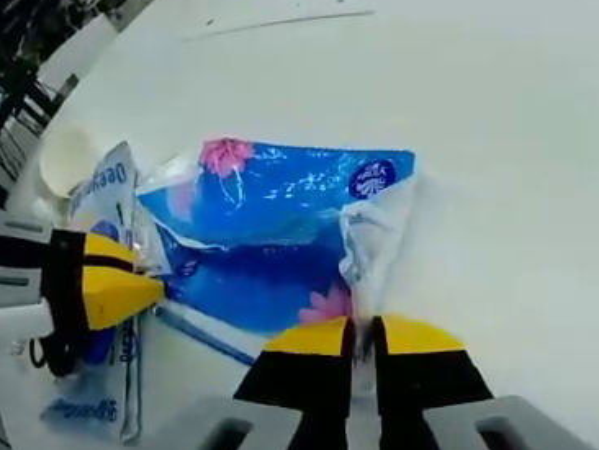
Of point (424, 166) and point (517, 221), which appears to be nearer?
point (517, 221)

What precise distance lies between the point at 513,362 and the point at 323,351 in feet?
0.221

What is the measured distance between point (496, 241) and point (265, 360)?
0.095 meters

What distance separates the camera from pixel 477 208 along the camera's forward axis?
0.128m

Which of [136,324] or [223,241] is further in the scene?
[136,324]

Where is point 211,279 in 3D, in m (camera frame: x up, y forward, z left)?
(-0.028, 0.170, 0.044)

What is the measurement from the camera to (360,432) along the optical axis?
0.113 m

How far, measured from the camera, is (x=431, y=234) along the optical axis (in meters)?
0.133

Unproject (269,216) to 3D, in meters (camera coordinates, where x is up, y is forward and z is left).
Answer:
(0.004, 0.166, 0.015)

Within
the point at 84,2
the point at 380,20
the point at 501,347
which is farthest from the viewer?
the point at 84,2

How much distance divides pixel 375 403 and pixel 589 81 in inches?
7.12

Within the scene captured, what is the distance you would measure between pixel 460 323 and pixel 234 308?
98 mm

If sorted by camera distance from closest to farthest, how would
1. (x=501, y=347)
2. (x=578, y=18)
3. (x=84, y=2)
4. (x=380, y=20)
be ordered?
(x=501, y=347), (x=578, y=18), (x=380, y=20), (x=84, y=2)

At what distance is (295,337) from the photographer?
0.100 metres

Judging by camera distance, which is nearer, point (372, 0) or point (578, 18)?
point (578, 18)

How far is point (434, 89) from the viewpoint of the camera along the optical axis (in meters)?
0.163

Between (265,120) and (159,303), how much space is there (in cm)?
13.2

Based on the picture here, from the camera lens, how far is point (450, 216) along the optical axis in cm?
13.2

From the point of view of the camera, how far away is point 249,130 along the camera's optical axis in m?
0.221

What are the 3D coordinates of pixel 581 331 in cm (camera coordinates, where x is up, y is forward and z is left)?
(-4.3, 8.7, -9.5)

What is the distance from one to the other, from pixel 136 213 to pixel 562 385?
0.820 ft

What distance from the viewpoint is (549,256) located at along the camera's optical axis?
0.105 m

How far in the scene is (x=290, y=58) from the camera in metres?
0.240
